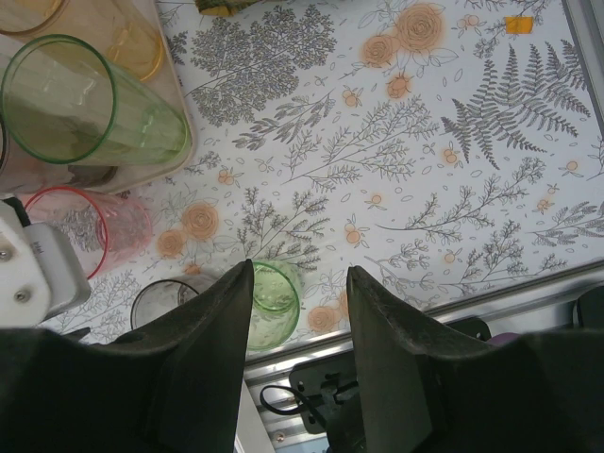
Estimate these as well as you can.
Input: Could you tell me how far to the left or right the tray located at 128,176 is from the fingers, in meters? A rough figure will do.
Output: 0.18m to the left, roughly.
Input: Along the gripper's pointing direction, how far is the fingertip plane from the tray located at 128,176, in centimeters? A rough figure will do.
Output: Still 21cm.
